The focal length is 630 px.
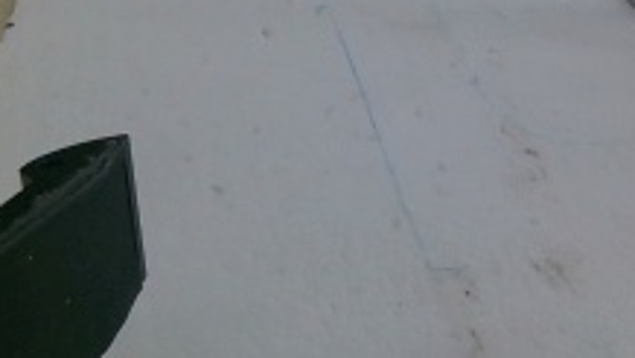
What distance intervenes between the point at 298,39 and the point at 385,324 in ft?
0.449

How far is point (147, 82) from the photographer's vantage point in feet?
0.787

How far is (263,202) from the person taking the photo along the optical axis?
209mm

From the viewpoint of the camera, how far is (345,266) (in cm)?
19.7

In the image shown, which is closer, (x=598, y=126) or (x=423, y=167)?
(x=423, y=167)

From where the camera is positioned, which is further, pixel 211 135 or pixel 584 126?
pixel 584 126

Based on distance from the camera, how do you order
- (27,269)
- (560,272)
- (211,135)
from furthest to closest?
1. (211,135)
2. (560,272)
3. (27,269)

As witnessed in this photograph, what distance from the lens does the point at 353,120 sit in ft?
0.793

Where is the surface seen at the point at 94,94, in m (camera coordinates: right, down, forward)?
(-0.079, -0.031, 0.232)

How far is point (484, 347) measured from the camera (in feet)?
0.605

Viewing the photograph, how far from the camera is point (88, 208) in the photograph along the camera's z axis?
75 millimetres

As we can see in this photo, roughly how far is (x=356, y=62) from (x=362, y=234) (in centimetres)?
9.0

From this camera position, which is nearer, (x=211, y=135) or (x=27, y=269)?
(x=27, y=269)

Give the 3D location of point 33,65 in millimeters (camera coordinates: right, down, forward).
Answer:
(-103, -42, 238)

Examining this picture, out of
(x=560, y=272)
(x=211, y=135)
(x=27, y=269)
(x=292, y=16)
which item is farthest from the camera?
(x=292, y=16)

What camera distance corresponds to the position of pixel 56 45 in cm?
24.7

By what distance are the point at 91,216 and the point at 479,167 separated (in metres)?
0.181

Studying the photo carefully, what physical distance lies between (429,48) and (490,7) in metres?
0.058

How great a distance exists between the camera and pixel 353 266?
197 millimetres

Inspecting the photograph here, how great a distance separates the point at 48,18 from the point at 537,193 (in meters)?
0.202

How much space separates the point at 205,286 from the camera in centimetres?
18.7

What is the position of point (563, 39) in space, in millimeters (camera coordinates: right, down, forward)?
(125, -71, 305)
